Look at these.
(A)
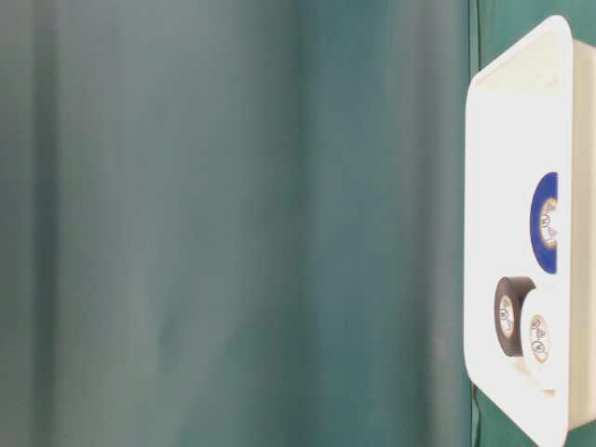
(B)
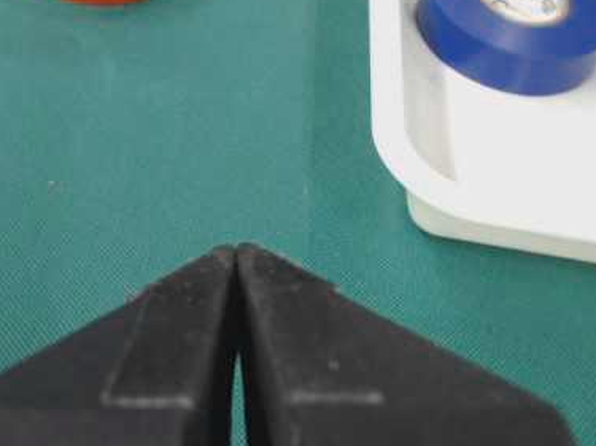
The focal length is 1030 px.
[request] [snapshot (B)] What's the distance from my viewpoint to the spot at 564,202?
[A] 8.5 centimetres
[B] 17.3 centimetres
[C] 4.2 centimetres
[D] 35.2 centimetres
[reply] D
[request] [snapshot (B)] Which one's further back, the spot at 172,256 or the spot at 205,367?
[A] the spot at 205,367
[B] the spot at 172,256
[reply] B
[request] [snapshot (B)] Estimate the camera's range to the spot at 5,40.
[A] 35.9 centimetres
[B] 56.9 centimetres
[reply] A
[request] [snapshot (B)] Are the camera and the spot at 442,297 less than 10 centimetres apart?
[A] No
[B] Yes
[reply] A
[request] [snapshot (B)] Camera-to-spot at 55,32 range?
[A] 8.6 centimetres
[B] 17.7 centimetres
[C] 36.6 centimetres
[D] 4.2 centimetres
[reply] C
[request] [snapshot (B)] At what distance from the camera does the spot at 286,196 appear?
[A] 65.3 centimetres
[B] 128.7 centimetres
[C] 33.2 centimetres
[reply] C
